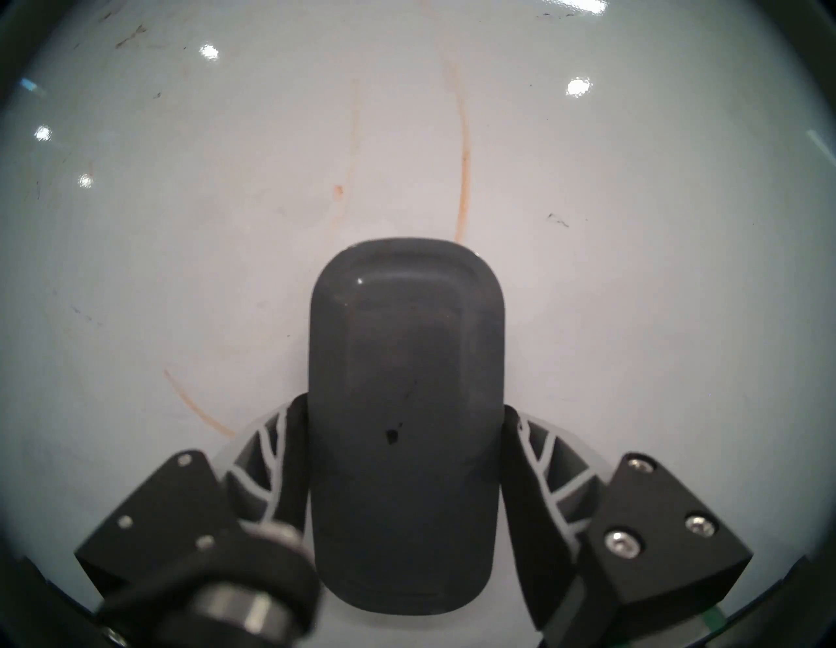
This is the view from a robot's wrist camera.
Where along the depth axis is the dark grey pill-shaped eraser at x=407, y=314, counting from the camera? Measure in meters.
Approx. 0.089 meters.

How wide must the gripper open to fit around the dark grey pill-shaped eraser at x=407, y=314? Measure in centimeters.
Approx. 5.8 centimeters.

